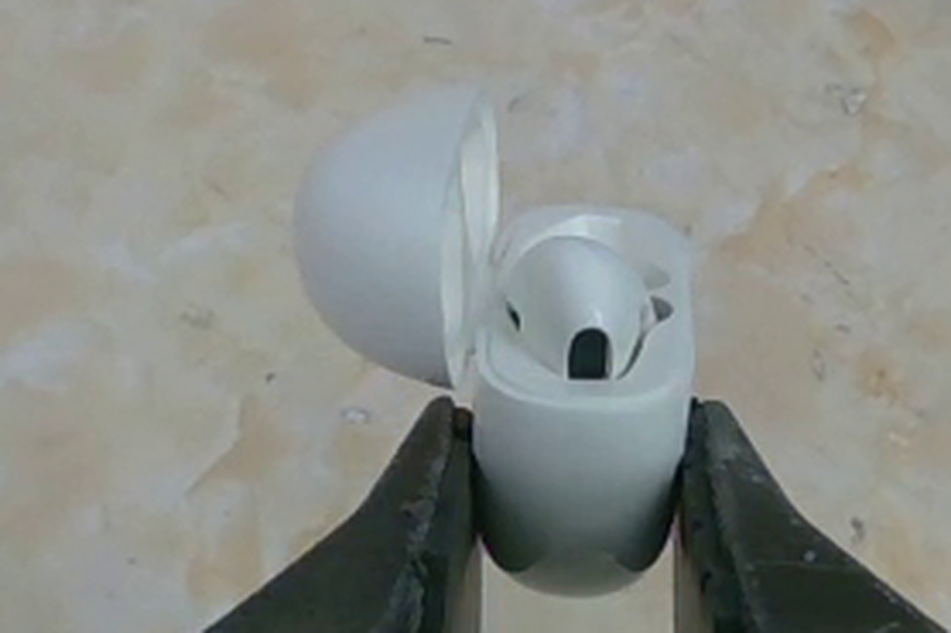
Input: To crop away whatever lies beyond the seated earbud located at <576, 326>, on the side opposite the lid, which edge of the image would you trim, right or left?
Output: Right.
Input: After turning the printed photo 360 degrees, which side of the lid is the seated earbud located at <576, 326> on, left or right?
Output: Right.
